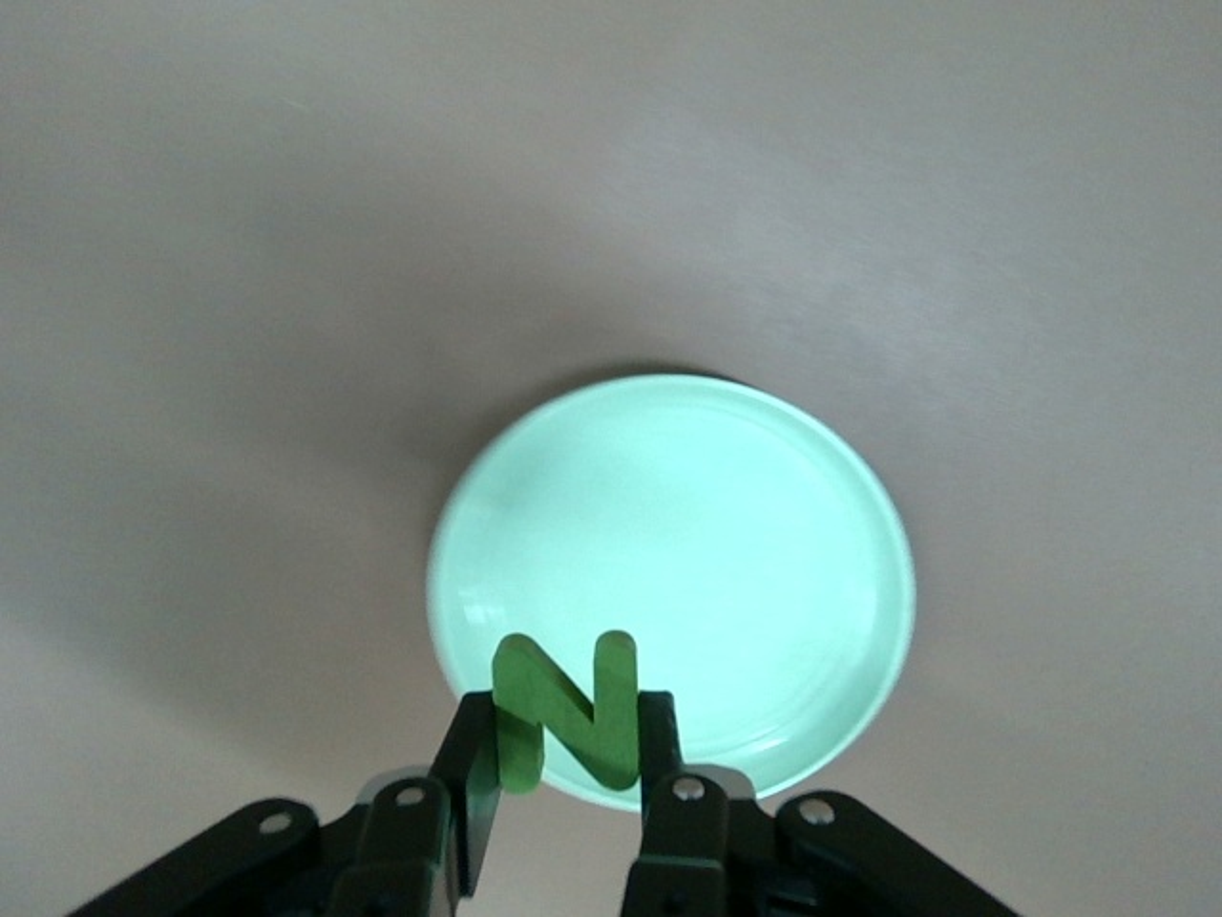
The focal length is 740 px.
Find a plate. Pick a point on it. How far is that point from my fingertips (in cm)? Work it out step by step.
Where the fingertips would meet: at (566, 730), depth ~ 16.4 cm
Plate: at (684, 514), depth ~ 31.5 cm
Ahead = object depth - fingertip depth = 31.5 - 16.4 = 15.1 cm
Right of the fingertips ~ 4.0 cm
Down from the fingertips ~ -3.7 cm
Straight-line distance = sqrt(ahead**2 + right**2 + down**2) = sqrt(15.1**2 + 4.0**2 + (-3.7)**2) = 16.1 cm
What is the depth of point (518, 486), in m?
0.311
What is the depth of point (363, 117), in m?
0.287
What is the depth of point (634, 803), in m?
0.321
